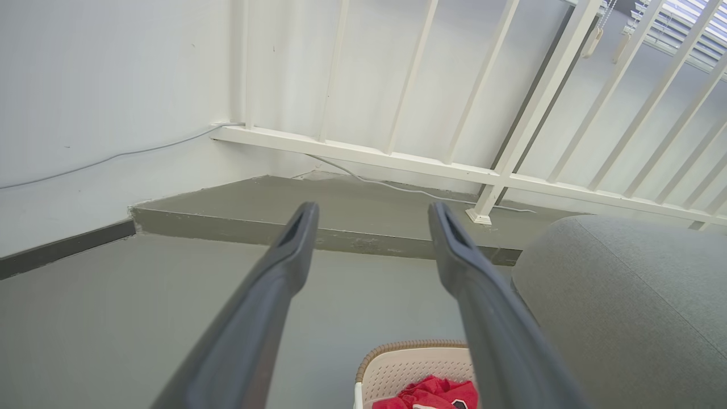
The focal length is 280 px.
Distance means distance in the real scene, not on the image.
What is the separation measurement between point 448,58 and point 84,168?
960 millimetres

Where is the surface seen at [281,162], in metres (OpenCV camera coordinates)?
(-0.262, -0.108, 0.913)

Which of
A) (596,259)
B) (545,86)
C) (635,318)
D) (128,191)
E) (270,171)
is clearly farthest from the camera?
(270,171)

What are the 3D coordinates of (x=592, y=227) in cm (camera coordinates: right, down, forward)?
(46.4, 6.5, 54.2)

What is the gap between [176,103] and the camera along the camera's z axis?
0.588m

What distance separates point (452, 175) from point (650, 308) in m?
0.519

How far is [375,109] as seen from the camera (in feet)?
3.110

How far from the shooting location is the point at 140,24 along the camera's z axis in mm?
476

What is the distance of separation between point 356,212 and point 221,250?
374mm

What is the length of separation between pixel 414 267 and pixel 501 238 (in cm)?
31.6

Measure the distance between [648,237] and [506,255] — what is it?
377 millimetres

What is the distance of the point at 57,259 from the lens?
551 millimetres

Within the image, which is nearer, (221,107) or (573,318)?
(573,318)

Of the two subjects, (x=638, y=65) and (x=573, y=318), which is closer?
(x=573, y=318)

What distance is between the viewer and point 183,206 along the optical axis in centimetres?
67.6

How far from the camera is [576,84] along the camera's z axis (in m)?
0.838

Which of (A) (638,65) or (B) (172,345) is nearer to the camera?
(B) (172,345)

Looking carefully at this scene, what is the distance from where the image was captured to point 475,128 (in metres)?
0.954

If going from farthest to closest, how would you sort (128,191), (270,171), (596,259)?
(270,171), (128,191), (596,259)

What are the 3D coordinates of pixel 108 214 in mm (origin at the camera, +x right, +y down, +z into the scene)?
(-561, 42, 594)

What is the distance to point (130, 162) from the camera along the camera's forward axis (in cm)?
57.7

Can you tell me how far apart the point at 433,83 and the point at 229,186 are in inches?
27.79

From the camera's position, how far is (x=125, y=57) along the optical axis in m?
0.483
